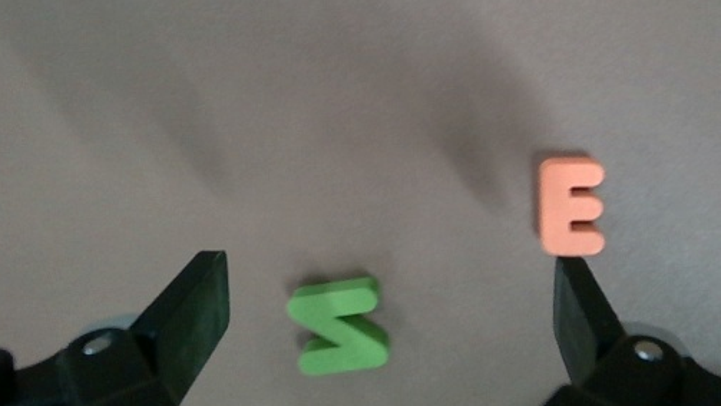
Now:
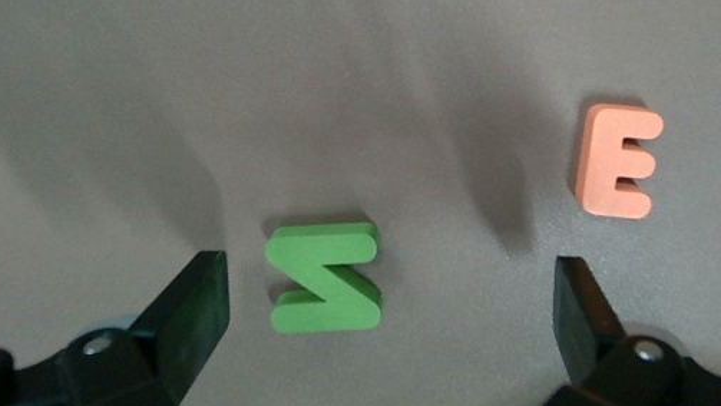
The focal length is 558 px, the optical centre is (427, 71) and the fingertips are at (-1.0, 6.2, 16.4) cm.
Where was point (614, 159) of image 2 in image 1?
[565, 206]
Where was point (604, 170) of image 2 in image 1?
[558, 215]
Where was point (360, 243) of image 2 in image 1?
[364, 295]
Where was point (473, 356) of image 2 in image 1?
[474, 381]
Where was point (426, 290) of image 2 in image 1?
[426, 329]
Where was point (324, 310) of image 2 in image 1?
[342, 353]
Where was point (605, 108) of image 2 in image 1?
[553, 162]
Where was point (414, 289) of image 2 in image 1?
[415, 329]
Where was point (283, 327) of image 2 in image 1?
[310, 370]
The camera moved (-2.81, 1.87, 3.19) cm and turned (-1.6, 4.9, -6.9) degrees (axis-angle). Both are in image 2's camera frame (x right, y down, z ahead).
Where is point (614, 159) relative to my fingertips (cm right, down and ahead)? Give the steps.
In image 1: (565, 206)
Lens distortion: small
Corrected for the turn = (565, 206) rotated by (1.6, -4.9, 6.9) degrees = (499, 200)
Parallax in x = 499 - 614 = -115 px
Pixels from centre = 499 - 427 = 72 px
Depth = (focal length * move right - pixels from centre * move ahead) / parallax = (558 * (-2.81) - 72 * 3.19) / (-115) = (-1567.98 - 229.68) / (-115) = -1797.66 / (-115) = 15.6 cm
Right of the camera = (x - centre x) * depth / focal length = (614 - 427) * 15.6 / 558 = 5.2 cm
Down from the camera = (y - centre y) * depth / focal length = (159 - 71) * 15.6 / 558 = 2.5 cm
From the fingertips = (right, down, depth) - fingertips = (5.2, 2.5, 15.6) - (-1.0, 6.2, 16.4) = (6.2, -3.7, -0.8) cm
Between the fingers? no
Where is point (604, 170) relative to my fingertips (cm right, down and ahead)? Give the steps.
In image 1: (558, 215)
Lens distortion: small
Corrected for the turn = (558, 215) rotated by (1.6, -4.9, 6.9) degrees = (491, 208)
Parallax in x = 491 - 604 = -113 px
Pixels from centre = 491 - 427 = 64 px
Depth = (focal length * move right - pixels from centre * move ahead) / parallax = (558 * (-2.81) - 64 * 3.19) / (-113) = (-1567.98 - 204.16) / (-113) = -1772.14 / (-113) = 15.7 cm
Right of the camera = (x - centre x) * depth / focal length = (604 - 427) * 15.7 / 558 = 5.0 cm
Down from the camera = (y - centre y) * depth / focal length = (170 - 71) * 15.7 / 558 = 2.8 cm
From the fingertips = (right, down, depth) - fingertips = (5.0, 2.8, 15.7) - (-1.0, 6.2, 16.4) = (6.0, -3.4, -0.7) cm
Between the fingers? no
